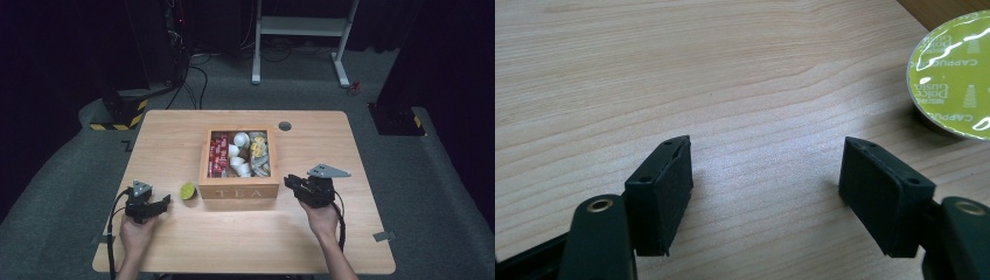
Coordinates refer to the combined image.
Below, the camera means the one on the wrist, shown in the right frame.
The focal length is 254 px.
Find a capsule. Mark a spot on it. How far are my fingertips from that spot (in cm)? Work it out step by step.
Where the fingertips would meet: pixel (764, 156), depth ≈ 11.4 cm
Capsule: pixel (955, 74), depth ≈ 10.0 cm
Forward = object depth - fingertip depth = 10.0 - 11.4 = -1.4 cm
Right of the fingertips ≈ 7.5 cm
Down from the fingertips ≈ -3.3 cm
Total distance = √(forward² + right² + down²) = √((-1.4)² + 7.5² + (-3.3)²) = 8.3 cm
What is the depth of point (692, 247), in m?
0.096
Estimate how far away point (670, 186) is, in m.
0.076
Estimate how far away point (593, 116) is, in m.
0.126
